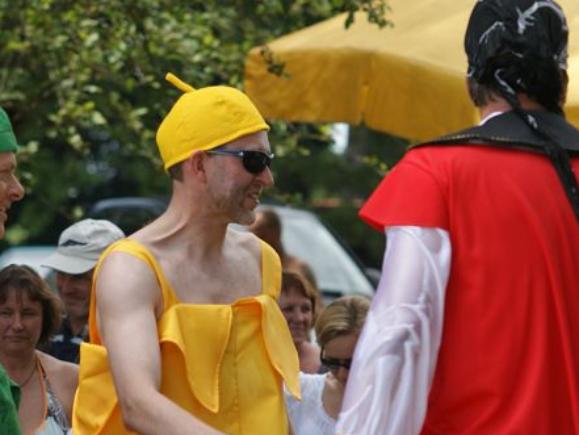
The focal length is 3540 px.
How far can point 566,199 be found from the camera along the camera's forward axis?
23.1ft

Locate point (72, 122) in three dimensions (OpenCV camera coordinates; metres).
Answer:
(-1.29, -0.56, 21.07)

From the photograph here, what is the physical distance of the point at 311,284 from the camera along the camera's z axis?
15.3 meters

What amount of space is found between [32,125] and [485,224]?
1502 centimetres

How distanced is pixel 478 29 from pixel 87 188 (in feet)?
132

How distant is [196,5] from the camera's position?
19.8 m

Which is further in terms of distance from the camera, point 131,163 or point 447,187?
point 131,163

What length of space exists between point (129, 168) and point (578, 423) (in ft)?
125

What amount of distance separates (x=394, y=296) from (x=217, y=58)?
13014 millimetres

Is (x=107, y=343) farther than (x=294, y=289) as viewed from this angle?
No

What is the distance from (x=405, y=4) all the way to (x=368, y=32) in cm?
72

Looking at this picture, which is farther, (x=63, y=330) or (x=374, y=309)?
(x=63, y=330)

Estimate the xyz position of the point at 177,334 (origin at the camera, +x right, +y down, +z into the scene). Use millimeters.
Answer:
(-269, 282, 8542)

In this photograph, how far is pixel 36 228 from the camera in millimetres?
43420

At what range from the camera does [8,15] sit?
19186mm

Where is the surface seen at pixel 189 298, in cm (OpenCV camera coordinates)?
(-25, 20, 874)

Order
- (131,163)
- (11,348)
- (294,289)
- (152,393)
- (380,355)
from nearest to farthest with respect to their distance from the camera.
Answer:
1. (380,355)
2. (152,393)
3. (11,348)
4. (294,289)
5. (131,163)

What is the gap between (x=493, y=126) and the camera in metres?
7.19

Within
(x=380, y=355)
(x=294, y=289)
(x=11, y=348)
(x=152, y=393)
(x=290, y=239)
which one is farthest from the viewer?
(x=290, y=239)

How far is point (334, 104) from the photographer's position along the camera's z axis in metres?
15.4

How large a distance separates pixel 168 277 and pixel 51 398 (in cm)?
347

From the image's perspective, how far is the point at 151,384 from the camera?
324 inches

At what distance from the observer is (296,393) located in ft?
29.2
